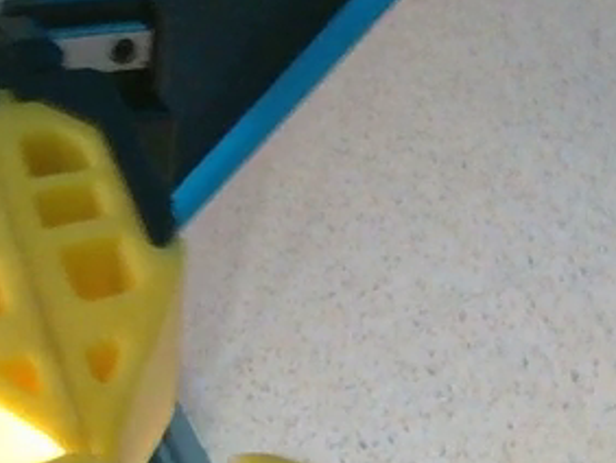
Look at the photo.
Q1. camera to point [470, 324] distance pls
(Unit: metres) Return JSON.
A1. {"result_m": 0.515}

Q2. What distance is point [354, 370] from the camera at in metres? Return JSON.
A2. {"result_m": 0.548}

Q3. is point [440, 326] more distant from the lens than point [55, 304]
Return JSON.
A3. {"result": true}

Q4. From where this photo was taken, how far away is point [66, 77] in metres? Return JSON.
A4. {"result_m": 0.143}

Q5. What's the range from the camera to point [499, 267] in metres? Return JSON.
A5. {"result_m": 0.528}

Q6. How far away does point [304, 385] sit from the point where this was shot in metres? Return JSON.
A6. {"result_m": 0.567}

